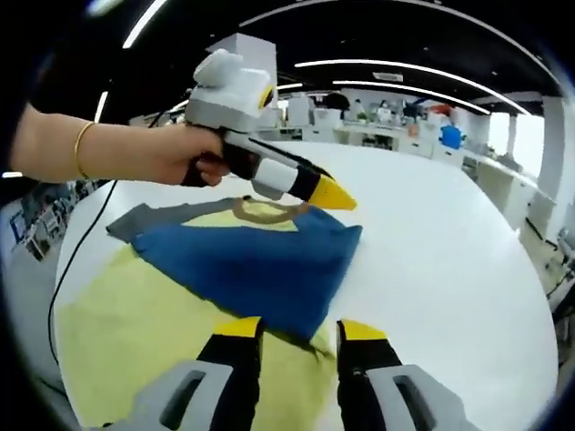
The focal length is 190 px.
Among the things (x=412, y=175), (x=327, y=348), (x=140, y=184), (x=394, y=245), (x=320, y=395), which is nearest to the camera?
(x=320, y=395)

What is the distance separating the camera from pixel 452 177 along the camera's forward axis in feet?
1.552

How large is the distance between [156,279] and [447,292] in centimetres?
33.5

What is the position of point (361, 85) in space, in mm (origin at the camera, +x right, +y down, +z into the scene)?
(2326, -4327, 4902)

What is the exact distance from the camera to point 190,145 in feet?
0.452

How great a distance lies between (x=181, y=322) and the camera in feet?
0.462

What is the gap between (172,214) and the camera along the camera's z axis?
341 mm

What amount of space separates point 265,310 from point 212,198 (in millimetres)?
304

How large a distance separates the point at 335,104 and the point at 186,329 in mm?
4300

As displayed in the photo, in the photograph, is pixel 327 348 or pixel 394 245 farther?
pixel 394 245

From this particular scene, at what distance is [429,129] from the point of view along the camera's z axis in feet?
5.163

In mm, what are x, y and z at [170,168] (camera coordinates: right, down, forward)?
(-105, -44, 148)

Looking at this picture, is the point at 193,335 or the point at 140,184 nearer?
the point at 193,335

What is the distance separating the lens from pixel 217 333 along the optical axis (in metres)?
0.080

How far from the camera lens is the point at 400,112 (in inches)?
181.66

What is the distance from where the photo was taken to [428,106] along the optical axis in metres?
4.095

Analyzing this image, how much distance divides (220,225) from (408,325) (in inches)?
10.61
